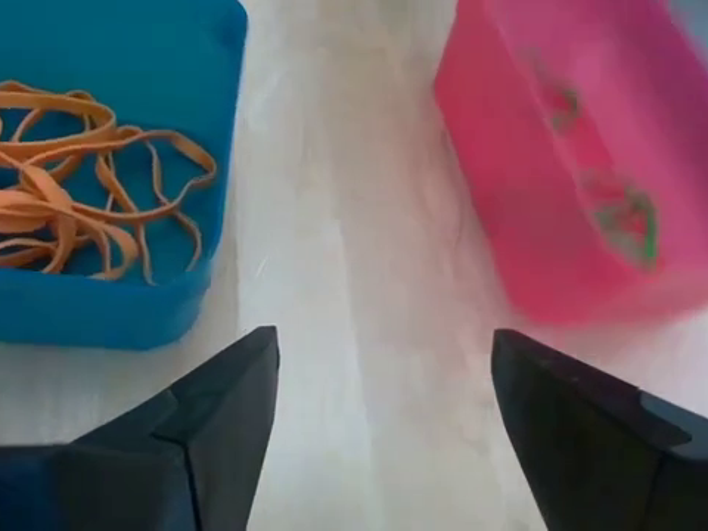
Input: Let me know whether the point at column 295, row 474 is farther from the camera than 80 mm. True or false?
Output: True.
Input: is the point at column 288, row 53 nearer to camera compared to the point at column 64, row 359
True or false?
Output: False.
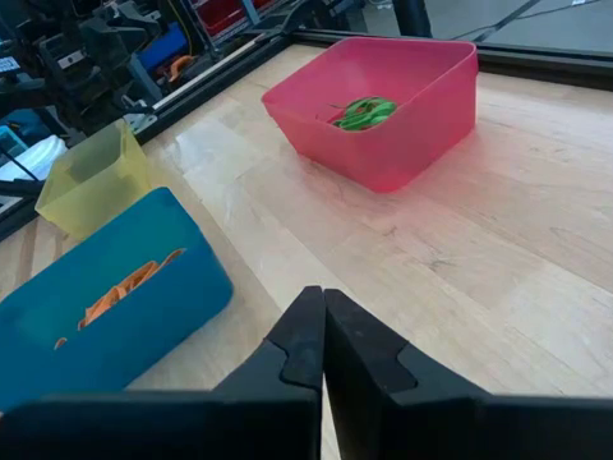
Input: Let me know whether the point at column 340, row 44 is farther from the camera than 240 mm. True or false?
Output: True.
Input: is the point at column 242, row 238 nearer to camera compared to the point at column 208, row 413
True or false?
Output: False.
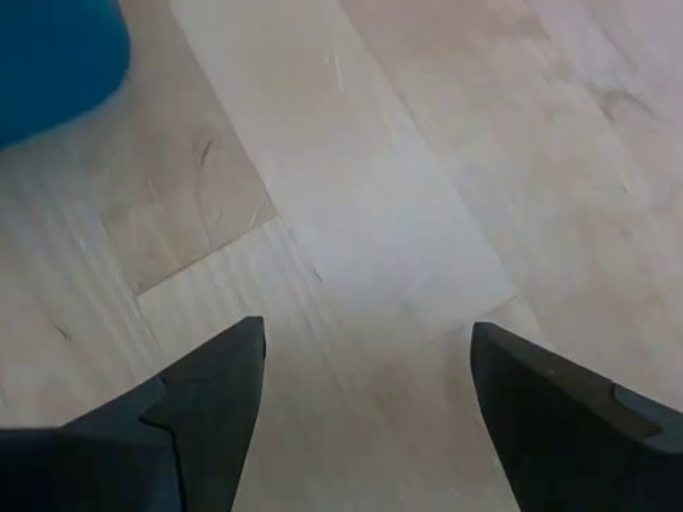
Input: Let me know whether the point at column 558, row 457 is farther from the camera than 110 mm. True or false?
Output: False.
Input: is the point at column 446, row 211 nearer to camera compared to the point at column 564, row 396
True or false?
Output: False.
